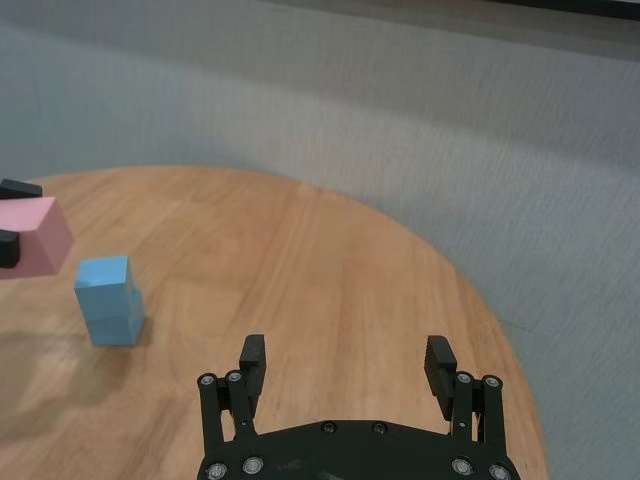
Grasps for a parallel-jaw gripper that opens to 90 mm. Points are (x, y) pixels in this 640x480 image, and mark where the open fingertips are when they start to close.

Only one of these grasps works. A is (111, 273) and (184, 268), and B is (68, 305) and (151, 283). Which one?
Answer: B

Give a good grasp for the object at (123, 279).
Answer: [[69, 308], [153, 299]]

